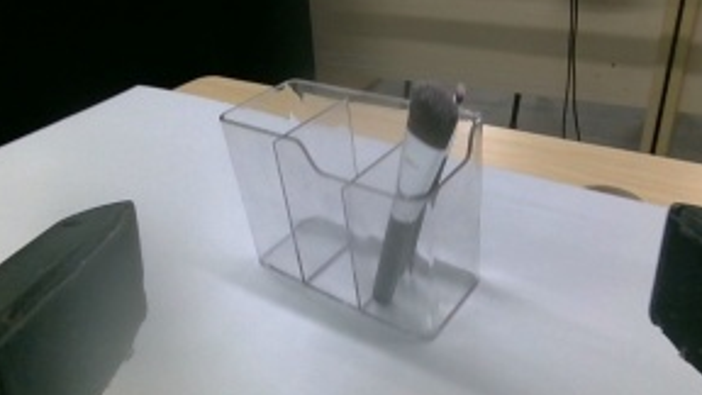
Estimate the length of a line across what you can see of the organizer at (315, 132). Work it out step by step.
Actual size ~ 11.2 cm
Edge pixels: (332, 296), (368, 94)
Size in pixels = sqrt((368 - 332)**2 + (296 - 94)**2) = 205 px
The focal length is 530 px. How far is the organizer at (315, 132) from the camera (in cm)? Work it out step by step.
Depth = focal length * actual size / size in pixels = 530 * 11.2 / 205 = 29.0 cm
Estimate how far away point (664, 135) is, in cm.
136.5
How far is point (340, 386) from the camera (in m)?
0.248
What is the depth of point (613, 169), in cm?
41.3
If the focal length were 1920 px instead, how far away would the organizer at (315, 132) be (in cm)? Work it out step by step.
Depth = focal length * actual size / size in pixels = 1920 * 11.2 / 205 = 104.9 cm
